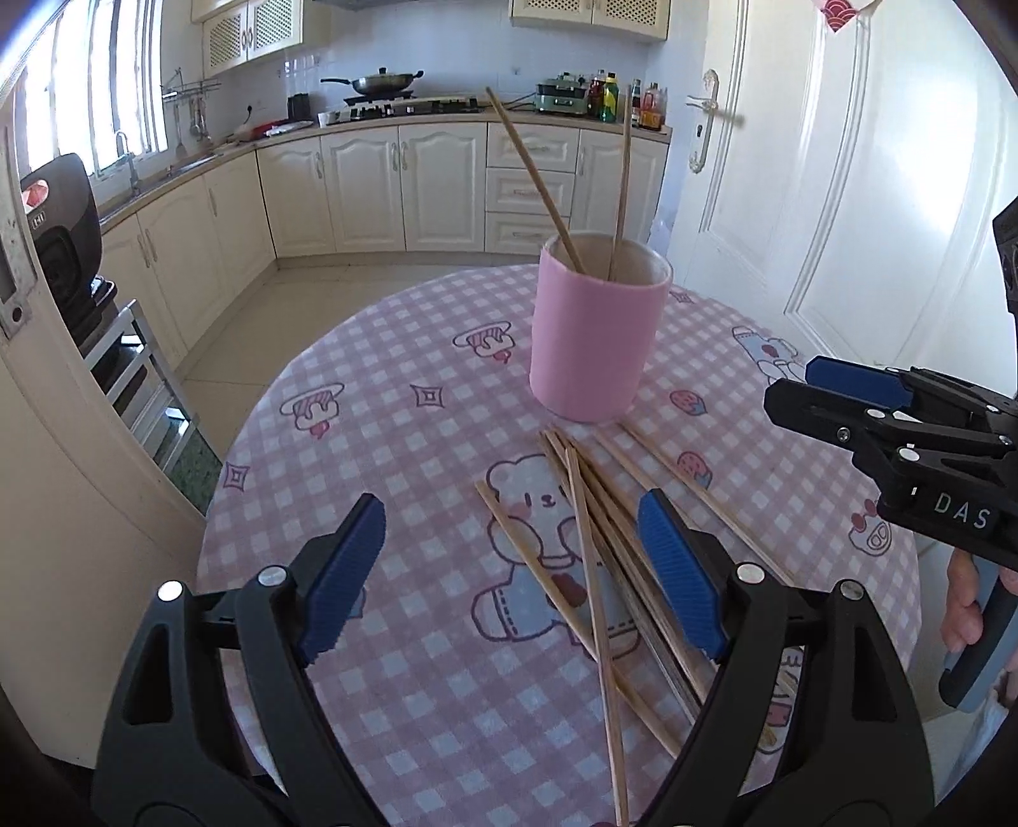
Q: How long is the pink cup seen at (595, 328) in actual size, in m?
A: I'd say 0.111 m.
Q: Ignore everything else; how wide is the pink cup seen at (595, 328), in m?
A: My estimate is 0.076 m.
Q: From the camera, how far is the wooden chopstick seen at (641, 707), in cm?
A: Looks like 13.6 cm.
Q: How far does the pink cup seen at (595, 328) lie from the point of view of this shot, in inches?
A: The pink cup seen at (595, 328) sits about 8.6 in away.
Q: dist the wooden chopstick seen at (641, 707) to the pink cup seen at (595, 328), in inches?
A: Somewhere around 8.1 in.
